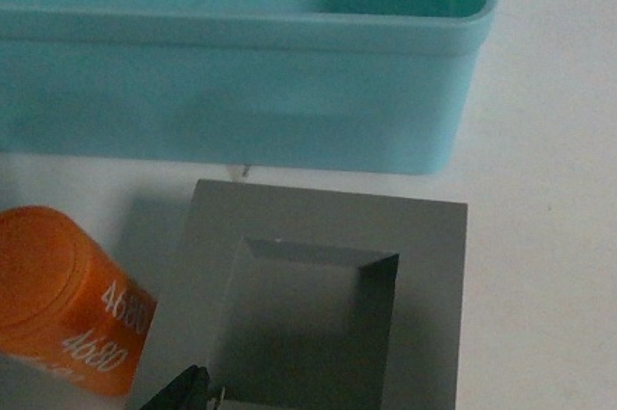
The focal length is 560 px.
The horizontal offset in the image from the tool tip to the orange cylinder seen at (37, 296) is 4.2 inches to the left.
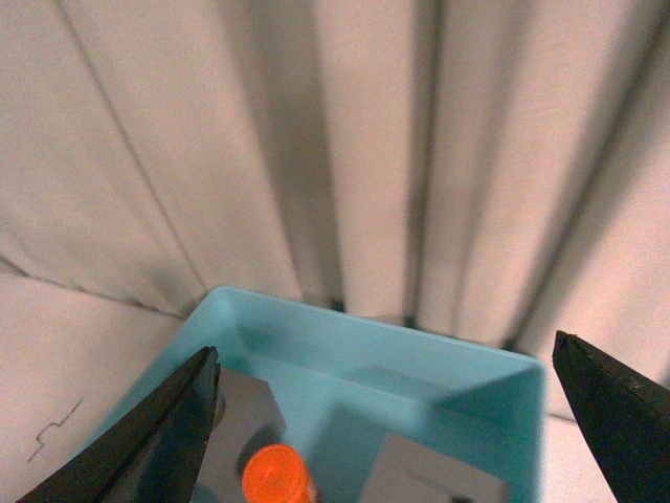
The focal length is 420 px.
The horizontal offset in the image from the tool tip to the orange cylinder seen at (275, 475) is 2.0 inches to the left.
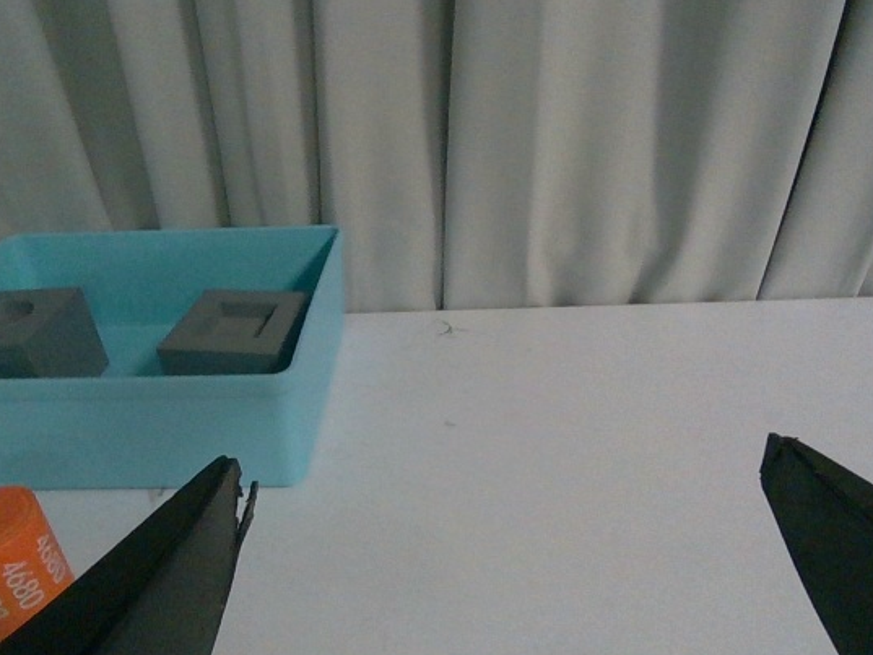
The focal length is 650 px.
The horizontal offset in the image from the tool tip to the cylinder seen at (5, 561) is 8.6 inches to the left.
